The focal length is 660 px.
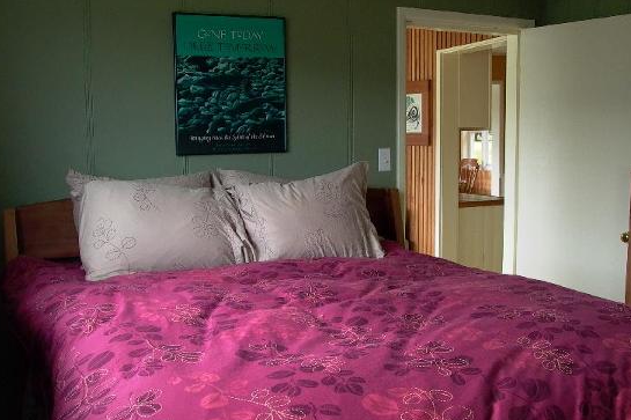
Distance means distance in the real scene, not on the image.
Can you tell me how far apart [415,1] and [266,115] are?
1033 millimetres

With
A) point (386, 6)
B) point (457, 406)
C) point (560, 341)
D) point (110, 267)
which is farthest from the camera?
point (386, 6)

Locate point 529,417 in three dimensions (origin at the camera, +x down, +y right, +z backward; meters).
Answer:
(0.37, 0.38, -1.16)

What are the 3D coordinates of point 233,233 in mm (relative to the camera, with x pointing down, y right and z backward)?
(90, -321, -2560)

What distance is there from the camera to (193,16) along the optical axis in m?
2.90

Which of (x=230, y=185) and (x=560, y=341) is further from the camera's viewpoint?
(x=230, y=185)

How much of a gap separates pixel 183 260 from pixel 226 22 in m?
1.17

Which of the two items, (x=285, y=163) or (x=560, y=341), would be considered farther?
(x=285, y=163)

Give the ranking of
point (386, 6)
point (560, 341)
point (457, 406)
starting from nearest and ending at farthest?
point (457, 406)
point (560, 341)
point (386, 6)

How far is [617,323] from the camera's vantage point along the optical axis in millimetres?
1533

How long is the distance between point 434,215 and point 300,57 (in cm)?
218

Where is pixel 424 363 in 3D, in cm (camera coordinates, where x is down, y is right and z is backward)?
(30, 21, -129)

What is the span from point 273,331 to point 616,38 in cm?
262

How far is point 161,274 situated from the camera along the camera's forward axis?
225cm

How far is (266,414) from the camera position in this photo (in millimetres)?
1095

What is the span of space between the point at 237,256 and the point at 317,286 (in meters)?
0.58

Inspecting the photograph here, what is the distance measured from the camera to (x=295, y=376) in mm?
1228

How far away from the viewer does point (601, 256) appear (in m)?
3.40

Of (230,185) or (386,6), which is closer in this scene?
(230,185)

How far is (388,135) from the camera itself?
134 inches

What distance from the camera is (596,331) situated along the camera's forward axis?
4.82 feet

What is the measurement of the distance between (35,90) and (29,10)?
0.32 m

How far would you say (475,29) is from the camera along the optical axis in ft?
12.0
